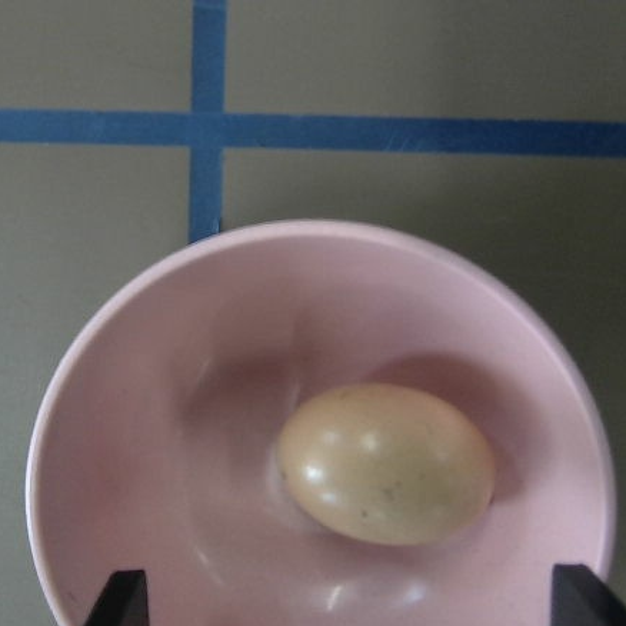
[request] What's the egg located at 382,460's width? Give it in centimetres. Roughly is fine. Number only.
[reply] 6
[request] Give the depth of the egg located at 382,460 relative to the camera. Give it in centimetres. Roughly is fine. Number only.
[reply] 17
